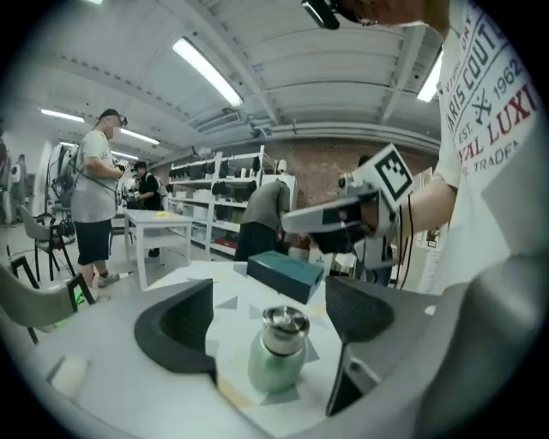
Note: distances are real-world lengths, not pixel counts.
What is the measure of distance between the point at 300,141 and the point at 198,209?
2.58m

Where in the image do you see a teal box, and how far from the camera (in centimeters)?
(286,273), 37.1 centimeters

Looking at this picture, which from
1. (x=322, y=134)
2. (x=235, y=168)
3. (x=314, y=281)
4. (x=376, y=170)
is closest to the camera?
(x=376, y=170)

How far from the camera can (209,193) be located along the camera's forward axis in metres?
2.43

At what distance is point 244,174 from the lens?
218.3 cm

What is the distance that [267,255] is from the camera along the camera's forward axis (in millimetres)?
495

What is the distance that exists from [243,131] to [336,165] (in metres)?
2.09

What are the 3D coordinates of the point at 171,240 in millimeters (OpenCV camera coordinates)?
(-986, 241, 1086)

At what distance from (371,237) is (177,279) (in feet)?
1.60

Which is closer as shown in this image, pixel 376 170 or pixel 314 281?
pixel 376 170

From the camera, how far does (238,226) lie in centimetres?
225.3

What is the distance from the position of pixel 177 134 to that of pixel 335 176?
14.286ft

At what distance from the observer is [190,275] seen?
1.210 feet

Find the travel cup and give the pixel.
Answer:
(276,363)

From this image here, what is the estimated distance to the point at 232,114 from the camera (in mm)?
1999

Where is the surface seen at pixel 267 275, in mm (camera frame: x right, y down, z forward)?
(-11, 194, 398)

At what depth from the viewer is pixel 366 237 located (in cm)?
14.3

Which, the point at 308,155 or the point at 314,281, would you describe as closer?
the point at 314,281

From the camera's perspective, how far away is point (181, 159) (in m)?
3.93
